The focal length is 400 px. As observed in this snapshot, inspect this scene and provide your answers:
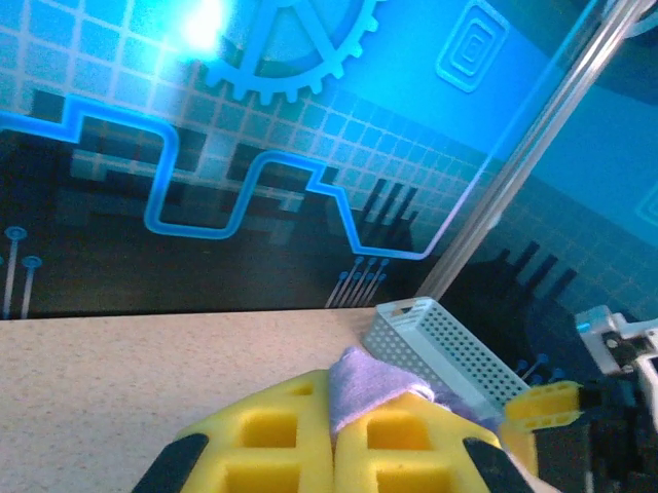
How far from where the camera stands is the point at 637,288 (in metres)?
0.666

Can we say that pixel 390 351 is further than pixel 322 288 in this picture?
No

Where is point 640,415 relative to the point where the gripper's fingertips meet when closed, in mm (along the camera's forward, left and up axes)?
(177, -211, -81)

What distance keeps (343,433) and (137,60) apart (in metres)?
0.451

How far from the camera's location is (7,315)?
19.35 inches

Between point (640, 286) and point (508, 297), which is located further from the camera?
point (508, 297)

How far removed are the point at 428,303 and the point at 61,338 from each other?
67.0cm

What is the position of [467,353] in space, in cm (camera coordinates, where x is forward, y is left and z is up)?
(82.3, -28.5, -22.3)

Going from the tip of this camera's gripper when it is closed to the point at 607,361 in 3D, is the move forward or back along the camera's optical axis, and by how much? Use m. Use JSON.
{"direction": "forward", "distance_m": 0.180}

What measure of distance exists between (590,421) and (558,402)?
54mm

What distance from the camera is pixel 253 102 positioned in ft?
1.618

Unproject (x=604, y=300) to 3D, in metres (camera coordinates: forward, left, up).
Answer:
(0.701, -0.487, -0.097)

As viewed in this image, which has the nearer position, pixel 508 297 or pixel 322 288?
pixel 322 288

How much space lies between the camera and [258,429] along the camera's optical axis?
72mm

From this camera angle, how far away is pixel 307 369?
25.56 inches

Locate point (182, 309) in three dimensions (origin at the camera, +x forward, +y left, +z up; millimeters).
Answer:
(630, 231, -101)

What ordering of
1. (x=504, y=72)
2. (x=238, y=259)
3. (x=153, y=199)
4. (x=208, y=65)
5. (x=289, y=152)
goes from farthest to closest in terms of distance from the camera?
(x=504, y=72), (x=238, y=259), (x=289, y=152), (x=153, y=199), (x=208, y=65)

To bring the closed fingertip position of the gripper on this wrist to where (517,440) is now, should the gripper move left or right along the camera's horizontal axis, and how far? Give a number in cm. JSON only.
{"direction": "right", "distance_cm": 14.1}

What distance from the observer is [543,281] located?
2.571ft

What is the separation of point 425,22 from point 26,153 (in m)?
0.509

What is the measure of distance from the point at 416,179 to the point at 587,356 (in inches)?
17.47

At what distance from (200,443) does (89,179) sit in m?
0.473

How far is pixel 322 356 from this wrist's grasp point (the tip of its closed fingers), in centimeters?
61.8

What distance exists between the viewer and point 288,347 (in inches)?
26.49

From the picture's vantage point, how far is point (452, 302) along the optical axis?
3.055 feet

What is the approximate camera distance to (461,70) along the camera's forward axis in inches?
24.62

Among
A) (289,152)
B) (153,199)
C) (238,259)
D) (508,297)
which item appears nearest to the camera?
(153,199)
